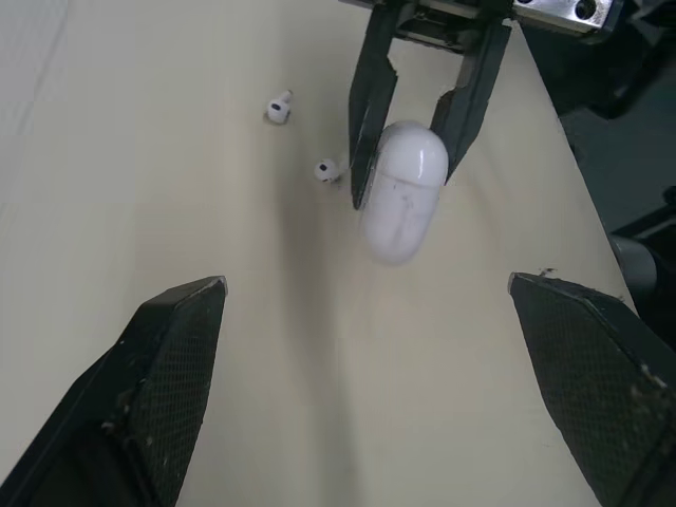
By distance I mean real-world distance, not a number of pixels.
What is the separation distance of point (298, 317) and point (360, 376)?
0.131 ft

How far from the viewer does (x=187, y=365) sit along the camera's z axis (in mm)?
74

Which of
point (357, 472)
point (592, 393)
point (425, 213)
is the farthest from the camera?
point (357, 472)

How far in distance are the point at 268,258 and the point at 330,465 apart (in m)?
0.10

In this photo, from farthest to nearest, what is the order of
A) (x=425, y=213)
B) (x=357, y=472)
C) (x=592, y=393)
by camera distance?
(x=357, y=472)
(x=425, y=213)
(x=592, y=393)

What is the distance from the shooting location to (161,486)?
6.3 cm

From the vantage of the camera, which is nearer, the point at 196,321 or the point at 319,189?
the point at 196,321

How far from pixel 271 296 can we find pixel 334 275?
3.3 centimetres

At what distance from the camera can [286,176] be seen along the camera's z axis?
0.764ft

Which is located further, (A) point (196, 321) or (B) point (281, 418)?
(B) point (281, 418)

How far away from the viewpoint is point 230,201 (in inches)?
8.84

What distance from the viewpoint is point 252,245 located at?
0.700 feet

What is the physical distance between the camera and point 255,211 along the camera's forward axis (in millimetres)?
222

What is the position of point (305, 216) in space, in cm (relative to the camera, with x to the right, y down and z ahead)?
(-1.7, -2.0, 22.3)

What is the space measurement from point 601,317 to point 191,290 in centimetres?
7.6

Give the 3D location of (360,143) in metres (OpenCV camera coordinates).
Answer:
(0.007, -0.037, 0.139)

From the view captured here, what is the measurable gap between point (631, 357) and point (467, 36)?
0.13 m

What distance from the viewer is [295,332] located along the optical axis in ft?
0.64

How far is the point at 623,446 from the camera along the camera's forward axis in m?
0.06

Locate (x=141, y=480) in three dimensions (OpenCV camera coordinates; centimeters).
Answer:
(-2.8, 3.2, 5.9)

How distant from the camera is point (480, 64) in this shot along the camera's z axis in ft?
0.46

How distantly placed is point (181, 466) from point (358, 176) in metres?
0.11

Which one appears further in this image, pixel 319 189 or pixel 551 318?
pixel 319 189
